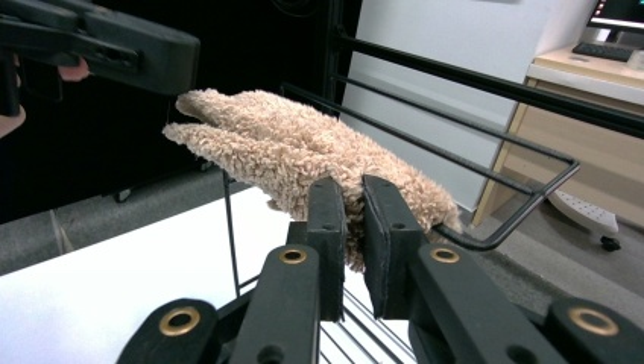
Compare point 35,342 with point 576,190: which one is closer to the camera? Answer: point 35,342
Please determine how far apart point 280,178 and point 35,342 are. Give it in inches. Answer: 15.1
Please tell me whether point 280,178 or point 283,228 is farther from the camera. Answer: point 283,228
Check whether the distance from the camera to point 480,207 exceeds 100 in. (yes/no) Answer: No
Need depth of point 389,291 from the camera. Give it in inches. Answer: 3.1
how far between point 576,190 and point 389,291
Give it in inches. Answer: 54.9
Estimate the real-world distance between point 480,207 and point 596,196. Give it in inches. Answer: 15.8
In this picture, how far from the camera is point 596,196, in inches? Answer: 44.0
